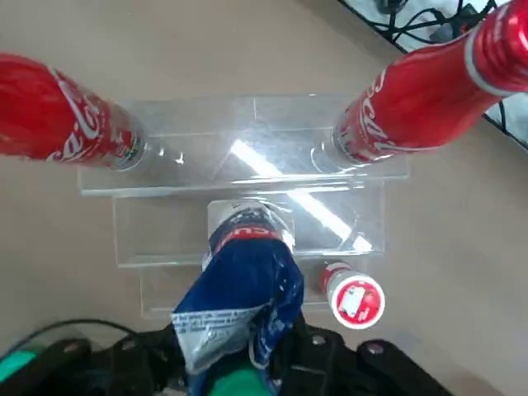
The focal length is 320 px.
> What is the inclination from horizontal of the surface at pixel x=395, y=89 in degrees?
72
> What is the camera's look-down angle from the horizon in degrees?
88
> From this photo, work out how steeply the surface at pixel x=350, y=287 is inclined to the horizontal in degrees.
4
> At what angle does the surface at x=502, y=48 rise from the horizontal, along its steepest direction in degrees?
79
